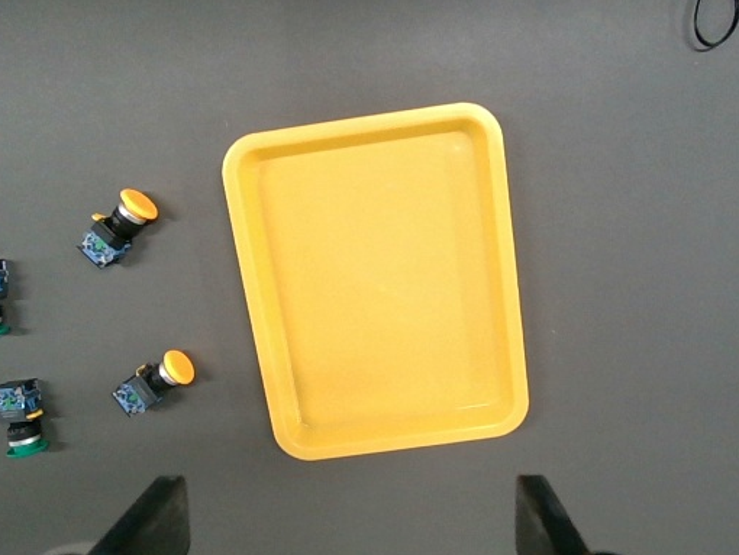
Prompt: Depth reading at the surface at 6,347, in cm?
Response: Approximately 59.9cm.

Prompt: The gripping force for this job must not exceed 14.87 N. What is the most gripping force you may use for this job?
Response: I may use at most 14.87 N of gripping force.

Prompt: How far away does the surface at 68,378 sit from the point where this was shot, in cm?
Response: It's 60.3cm away.

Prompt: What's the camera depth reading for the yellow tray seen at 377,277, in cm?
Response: It's roughly 57.3cm from the lens.

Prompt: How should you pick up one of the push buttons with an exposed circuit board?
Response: Gently, by the black body

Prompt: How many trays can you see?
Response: I can see one tray.

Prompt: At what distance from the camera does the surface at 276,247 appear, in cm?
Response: About 57.0cm from the camera.

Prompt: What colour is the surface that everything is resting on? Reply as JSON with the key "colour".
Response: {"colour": "grey"}

